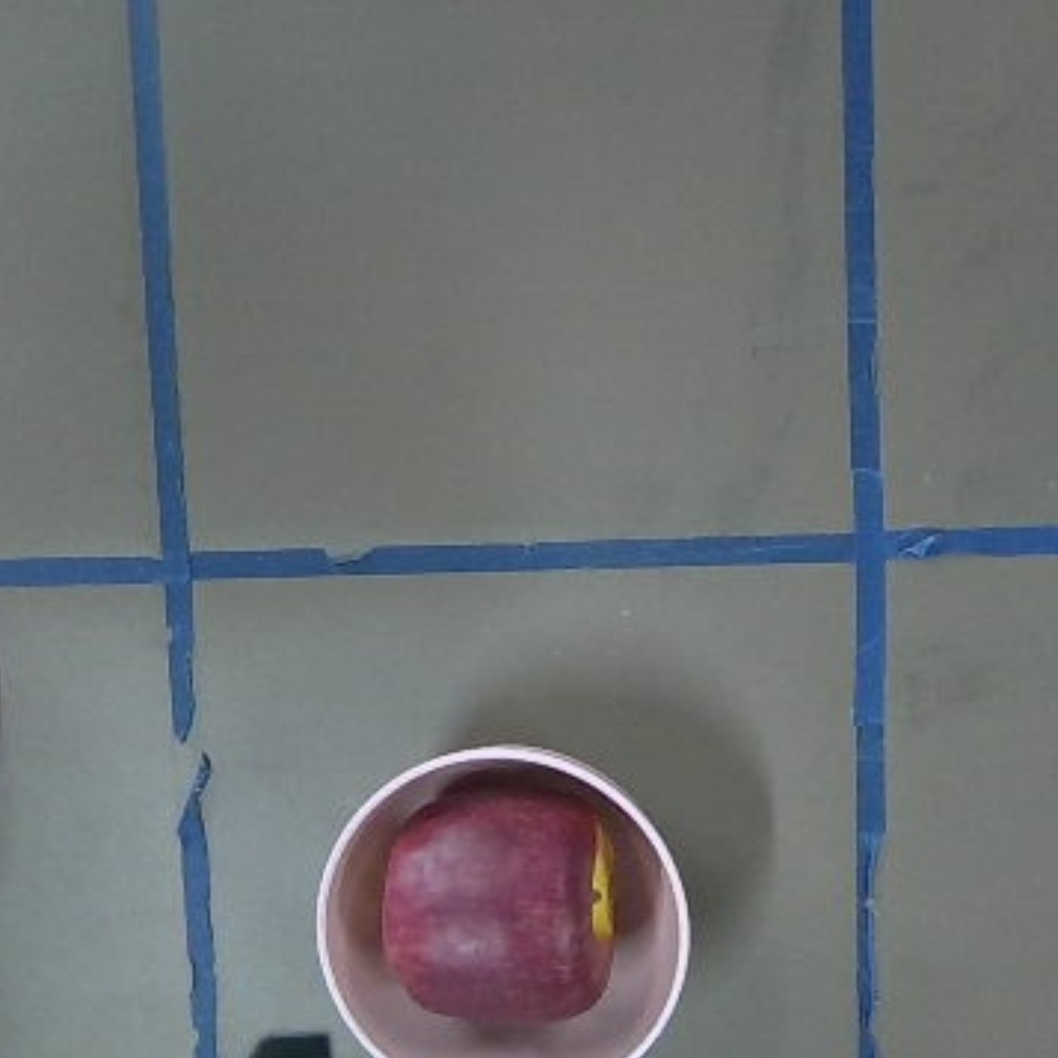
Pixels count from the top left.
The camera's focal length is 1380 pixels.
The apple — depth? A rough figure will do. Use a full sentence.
The camera sees the apple at a depth of 0.43 meters.
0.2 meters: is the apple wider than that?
Nope
